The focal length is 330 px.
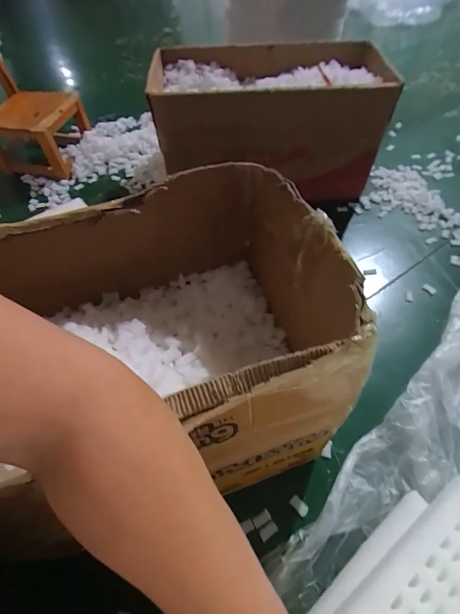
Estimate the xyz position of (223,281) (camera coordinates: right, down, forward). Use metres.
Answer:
(-0.012, -0.046, 0.596)

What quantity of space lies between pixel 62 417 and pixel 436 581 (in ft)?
1.41

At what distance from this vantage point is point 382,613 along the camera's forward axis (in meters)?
0.34

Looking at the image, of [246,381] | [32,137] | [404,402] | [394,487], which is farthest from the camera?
[32,137]

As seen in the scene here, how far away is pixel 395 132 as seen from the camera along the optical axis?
48.89 inches

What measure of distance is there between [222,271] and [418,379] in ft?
1.39

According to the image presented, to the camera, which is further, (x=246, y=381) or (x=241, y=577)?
(x=246, y=381)

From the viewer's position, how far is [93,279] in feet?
2.33

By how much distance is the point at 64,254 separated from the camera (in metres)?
0.64

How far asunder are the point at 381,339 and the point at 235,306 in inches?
15.30

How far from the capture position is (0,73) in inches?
40.35

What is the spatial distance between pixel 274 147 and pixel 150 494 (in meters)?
0.96

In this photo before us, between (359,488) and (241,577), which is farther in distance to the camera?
(359,488)

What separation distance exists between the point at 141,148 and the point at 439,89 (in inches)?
49.65

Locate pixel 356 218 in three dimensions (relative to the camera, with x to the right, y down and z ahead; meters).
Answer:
(0.379, -0.265, 0.988)

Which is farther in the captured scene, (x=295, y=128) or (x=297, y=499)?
(x=295, y=128)

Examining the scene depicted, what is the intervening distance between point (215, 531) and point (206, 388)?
0.329 feet

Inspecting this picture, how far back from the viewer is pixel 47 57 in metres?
2.10

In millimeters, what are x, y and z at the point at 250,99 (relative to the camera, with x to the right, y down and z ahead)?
(49, -493, 784)

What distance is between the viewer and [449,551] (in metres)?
0.37

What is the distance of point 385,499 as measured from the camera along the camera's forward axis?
54.8 cm

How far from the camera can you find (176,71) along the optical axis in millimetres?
975

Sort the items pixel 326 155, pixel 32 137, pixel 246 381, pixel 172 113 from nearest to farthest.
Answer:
1. pixel 246 381
2. pixel 172 113
3. pixel 326 155
4. pixel 32 137
